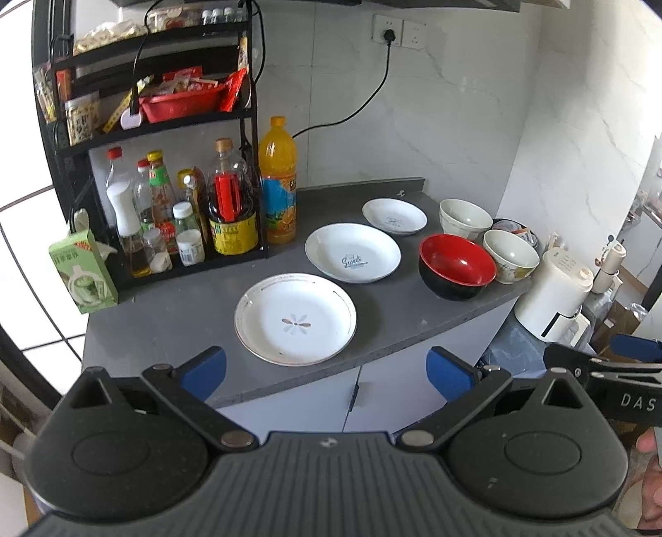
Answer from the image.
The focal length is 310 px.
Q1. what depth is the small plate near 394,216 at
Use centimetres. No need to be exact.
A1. 85

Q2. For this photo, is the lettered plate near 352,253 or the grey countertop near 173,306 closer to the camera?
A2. grey countertop

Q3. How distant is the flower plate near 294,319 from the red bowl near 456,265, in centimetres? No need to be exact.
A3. 38

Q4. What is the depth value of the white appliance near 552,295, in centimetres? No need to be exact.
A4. 76

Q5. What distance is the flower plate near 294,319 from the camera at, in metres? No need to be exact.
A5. 0.54

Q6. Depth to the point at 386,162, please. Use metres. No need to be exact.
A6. 0.91

